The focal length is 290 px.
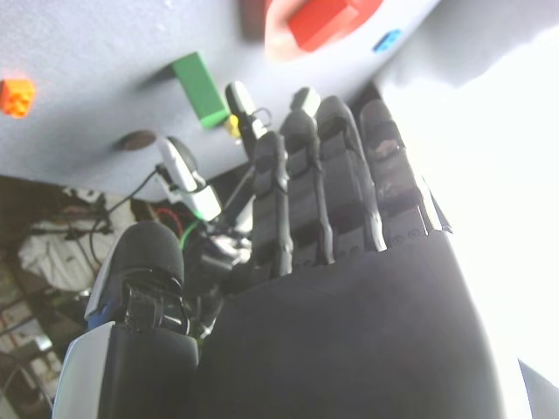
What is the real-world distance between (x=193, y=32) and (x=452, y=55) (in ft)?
1.305

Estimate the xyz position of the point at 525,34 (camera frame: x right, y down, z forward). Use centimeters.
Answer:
(28.2, -23.5, 34.9)

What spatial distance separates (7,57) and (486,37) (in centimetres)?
51.2

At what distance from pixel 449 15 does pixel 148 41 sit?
410mm

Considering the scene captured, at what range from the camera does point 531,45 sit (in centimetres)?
35.2

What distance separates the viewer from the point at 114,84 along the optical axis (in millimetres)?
248

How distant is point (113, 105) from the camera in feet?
0.898

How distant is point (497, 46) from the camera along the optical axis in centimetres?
38.5

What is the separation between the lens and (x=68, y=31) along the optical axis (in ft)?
0.586

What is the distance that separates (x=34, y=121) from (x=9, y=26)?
0.109 m

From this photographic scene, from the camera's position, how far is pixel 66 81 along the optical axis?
218 millimetres

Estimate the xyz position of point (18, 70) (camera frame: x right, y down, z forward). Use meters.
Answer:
(-0.188, -0.102, 0.186)

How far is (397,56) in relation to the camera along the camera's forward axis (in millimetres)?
517

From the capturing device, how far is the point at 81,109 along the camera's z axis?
10.15 inches

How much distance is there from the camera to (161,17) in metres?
0.204

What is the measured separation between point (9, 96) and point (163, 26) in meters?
0.117

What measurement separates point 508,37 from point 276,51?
1.028 feet

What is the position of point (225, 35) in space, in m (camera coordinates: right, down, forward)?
(-0.066, -0.169, 0.258)
